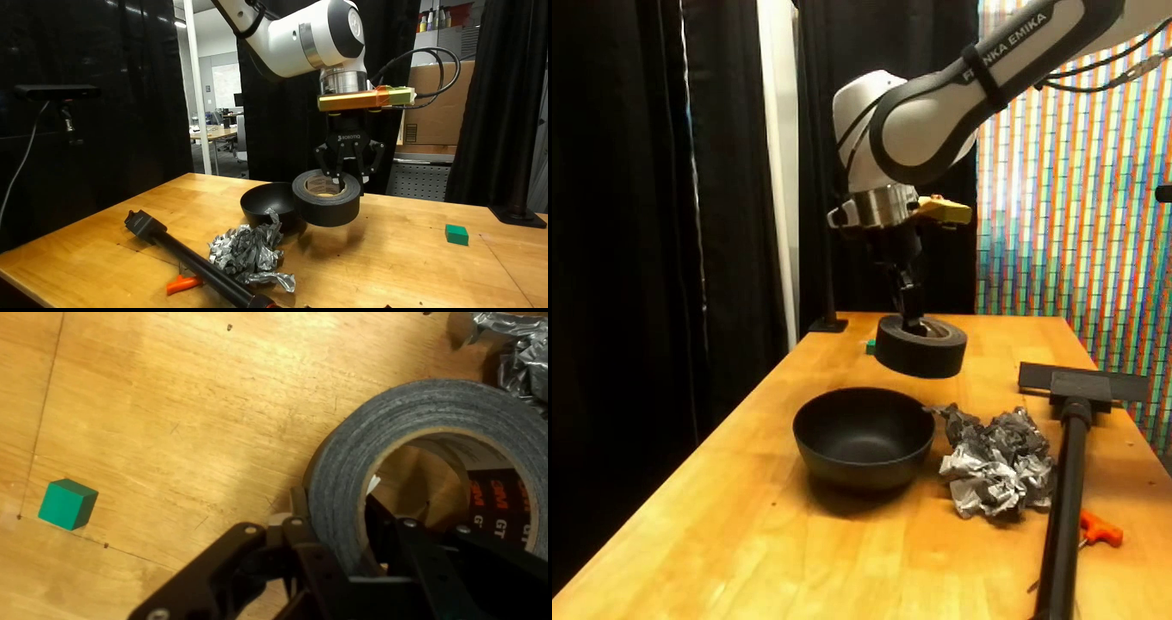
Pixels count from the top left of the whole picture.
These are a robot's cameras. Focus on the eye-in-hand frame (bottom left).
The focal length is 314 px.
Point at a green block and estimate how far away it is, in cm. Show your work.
Pixel: (67, 504)
Edges: (59, 526), (76, 482)
Span in the image = √((76 - 59)² + (526 - 482)²) = 47 px
Real span ≈ 3.9 cm
Depth = focal length × real span / span in the image = 314 × 3.9 / 47 = 26.1 cm
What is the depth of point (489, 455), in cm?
14.8
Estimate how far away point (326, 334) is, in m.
0.26
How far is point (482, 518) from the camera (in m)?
0.17
